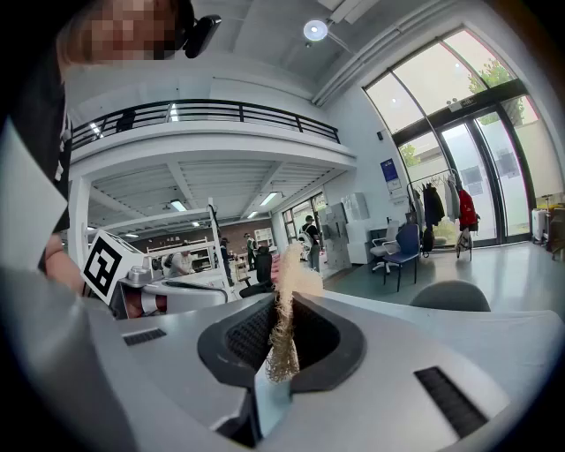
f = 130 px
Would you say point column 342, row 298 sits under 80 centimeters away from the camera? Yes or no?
Yes
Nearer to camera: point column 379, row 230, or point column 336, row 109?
Point column 379, row 230, I think.
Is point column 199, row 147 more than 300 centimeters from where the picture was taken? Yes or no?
No
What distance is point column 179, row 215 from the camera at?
The depth is 135 centimeters.
